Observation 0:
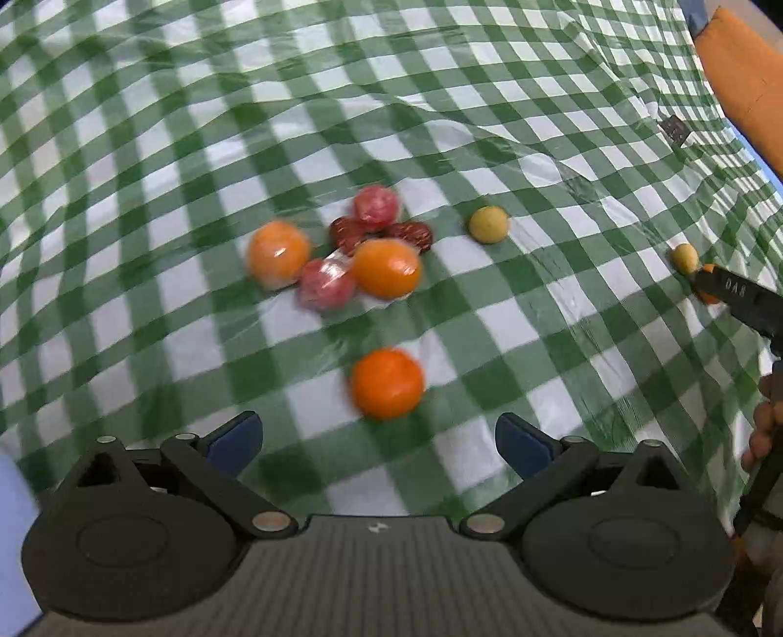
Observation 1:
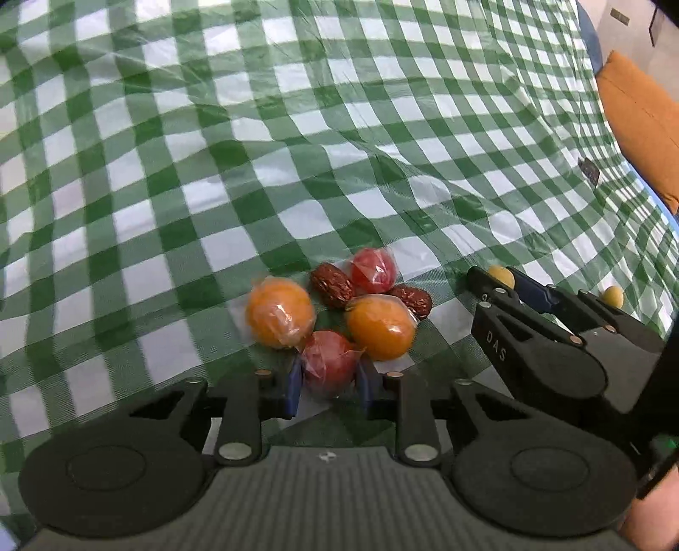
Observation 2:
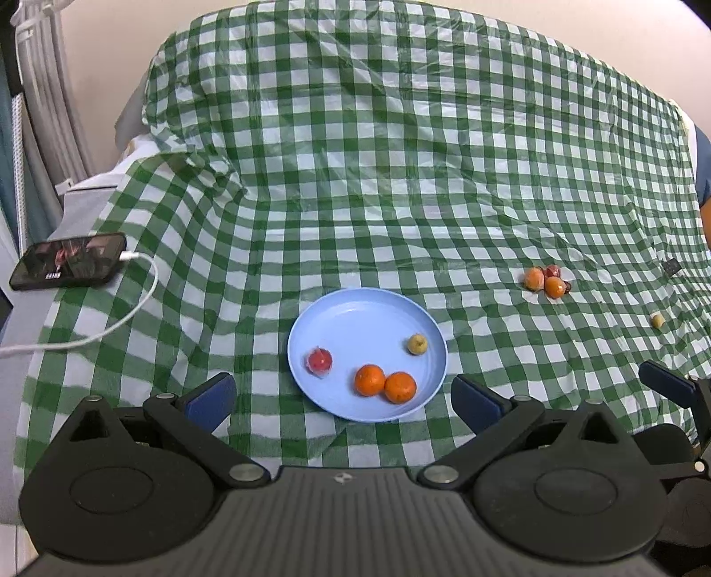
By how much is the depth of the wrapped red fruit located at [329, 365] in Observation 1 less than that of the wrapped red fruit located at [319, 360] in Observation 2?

0.247 m

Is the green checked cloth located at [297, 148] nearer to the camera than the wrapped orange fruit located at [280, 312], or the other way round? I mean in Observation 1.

the wrapped orange fruit

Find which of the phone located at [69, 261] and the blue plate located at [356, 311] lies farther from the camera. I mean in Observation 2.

the blue plate

